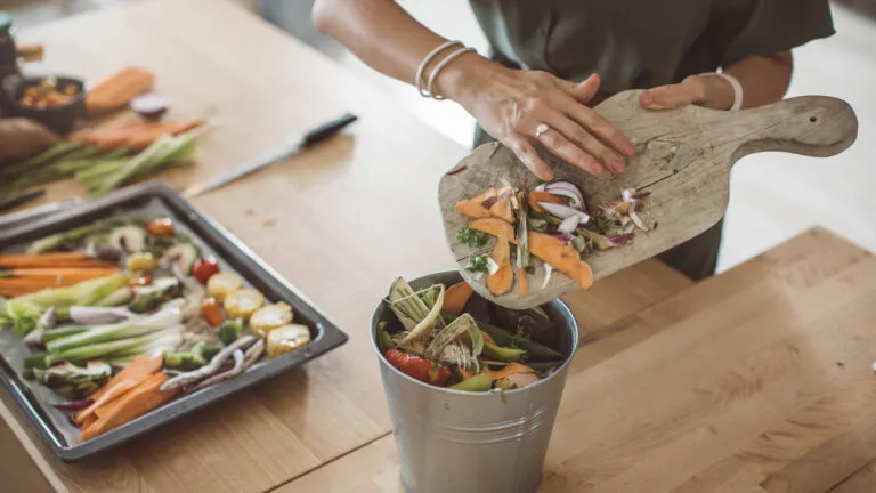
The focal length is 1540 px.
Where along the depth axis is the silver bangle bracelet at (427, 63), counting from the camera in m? 1.56 m
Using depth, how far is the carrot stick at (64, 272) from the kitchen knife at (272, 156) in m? 0.33 m
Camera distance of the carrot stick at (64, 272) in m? 1.69 m
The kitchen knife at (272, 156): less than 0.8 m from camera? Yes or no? no
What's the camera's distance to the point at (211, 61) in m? 2.18 m
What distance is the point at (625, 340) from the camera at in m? 1.58 m
